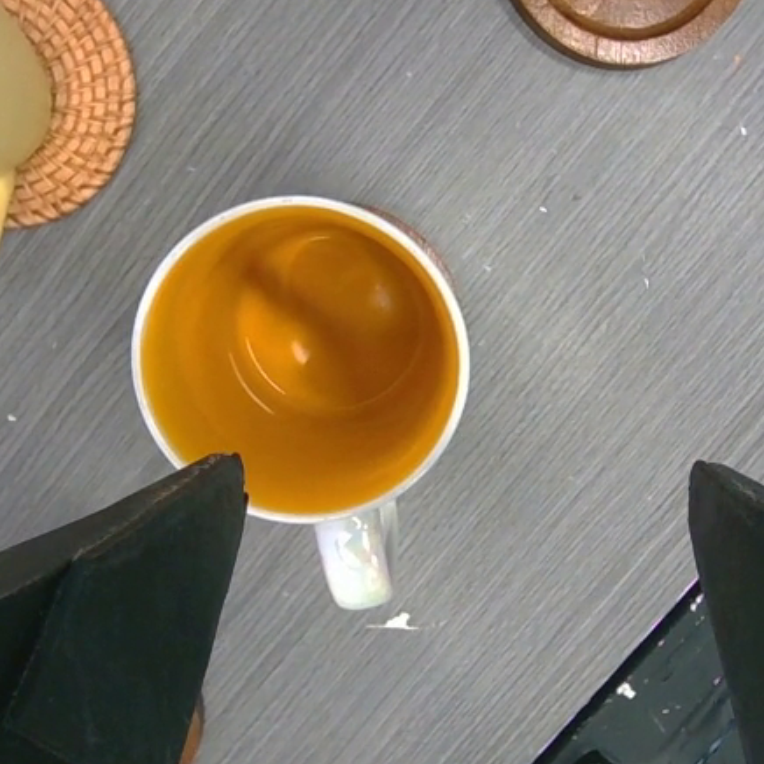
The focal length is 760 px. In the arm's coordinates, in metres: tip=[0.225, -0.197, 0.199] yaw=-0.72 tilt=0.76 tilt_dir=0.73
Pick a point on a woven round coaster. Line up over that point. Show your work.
Woven round coaster: at (70, 30)
Spot straight below the gripper: (442, 415)
Gap right in the picture ~ -0.136 m
Gap up in the picture ~ 0.134 m
Picture right, in the arm's axes = (cos(yaw), sin(yaw)) = (cos(-0.72), sin(-0.72)) = (0.752, -0.659)
Picture up, in the arm's axes = (-sin(yaw), cos(yaw)) = (0.659, 0.752)
Move = gap right * picture right + gap up * picture up = -0.136 * (0.752, -0.659) + 0.134 * (0.659, 0.752) = (-0.014, 0.190) m
Target = tip + move = (0.225, -0.197) + (-0.014, 0.190) = (0.211, -0.007) m
Length of the move = sqrt((-0.014)**2 + 0.190**2) = 0.191 m
Lined up before the move (within 0.02 m)? 0.191 >= 0.02, so no
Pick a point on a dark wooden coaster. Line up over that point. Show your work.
Dark wooden coaster: at (622, 9)
Spot straight below the gripper: (442, 415)
Gap right in the picture ~ 0.081 m
Gap up in the picture ~ 0.147 m
Picture right, in the arm's axes = (cos(yaw), sin(yaw)) = (cos(-0.72), sin(-0.72)) = (0.752, -0.659)
Picture up, in the arm's axes = (-sin(yaw), cos(yaw)) = (0.659, 0.752)
Move = gap right * picture right + gap up * picture up = 0.081 * (0.752, -0.659) + 0.147 * (0.659, 0.752) = (0.158, 0.057) m
Target = tip + move = (0.225, -0.197) + (0.158, 0.057) = (0.383, -0.140) m
Length of the move = sqrt(0.158**2 + 0.057**2) = 0.168 m
Lined up before the move (within 0.02 m)? 0.168 >= 0.02, so no
